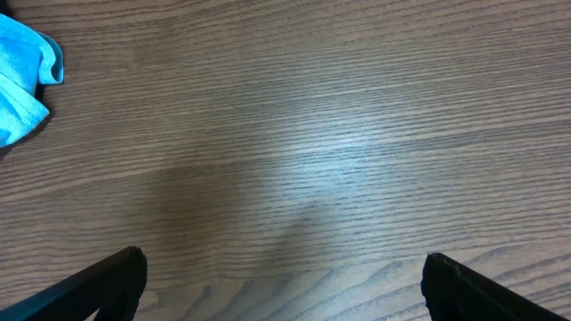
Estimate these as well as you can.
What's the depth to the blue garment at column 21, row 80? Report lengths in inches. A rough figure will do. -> Approx. 8 in.
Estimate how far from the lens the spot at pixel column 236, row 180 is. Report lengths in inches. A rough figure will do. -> Approx. 9 in.
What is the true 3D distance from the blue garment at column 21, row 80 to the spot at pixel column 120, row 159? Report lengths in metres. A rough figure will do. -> Approx. 0.08 m.
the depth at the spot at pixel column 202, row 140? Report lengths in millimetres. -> Approx. 223 mm.
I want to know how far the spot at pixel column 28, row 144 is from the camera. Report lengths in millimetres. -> Approx. 219 mm.
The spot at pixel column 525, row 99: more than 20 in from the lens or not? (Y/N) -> N.
